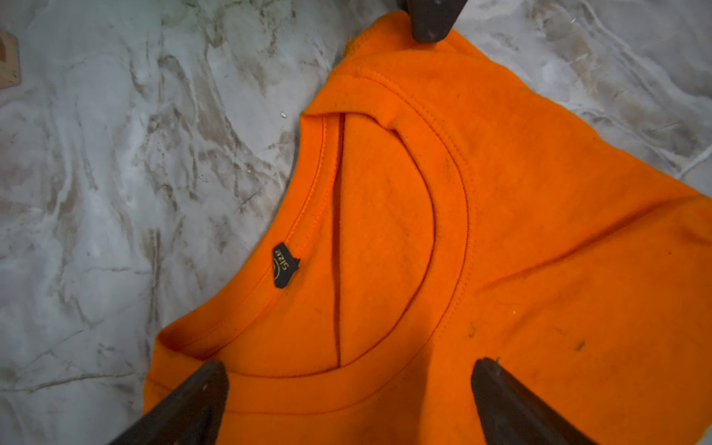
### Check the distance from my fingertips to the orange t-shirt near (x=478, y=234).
roughly 8.0 centimetres

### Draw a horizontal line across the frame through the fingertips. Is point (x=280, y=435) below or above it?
below

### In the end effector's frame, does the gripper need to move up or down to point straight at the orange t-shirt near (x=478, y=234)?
up

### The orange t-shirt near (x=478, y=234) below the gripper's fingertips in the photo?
no

